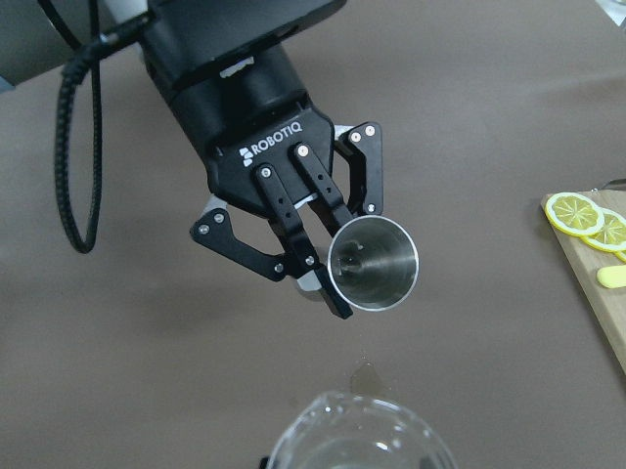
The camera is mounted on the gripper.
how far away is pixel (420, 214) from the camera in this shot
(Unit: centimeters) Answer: About 49.6 centimeters from the camera.
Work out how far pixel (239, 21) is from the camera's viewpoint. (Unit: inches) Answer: Maybe 6.9 inches.
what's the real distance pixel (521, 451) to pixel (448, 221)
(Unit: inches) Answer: 9.1 inches
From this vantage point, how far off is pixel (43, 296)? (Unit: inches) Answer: Approximately 16.5 inches.
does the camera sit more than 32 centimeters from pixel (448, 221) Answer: Yep
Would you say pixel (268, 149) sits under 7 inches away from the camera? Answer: Nope
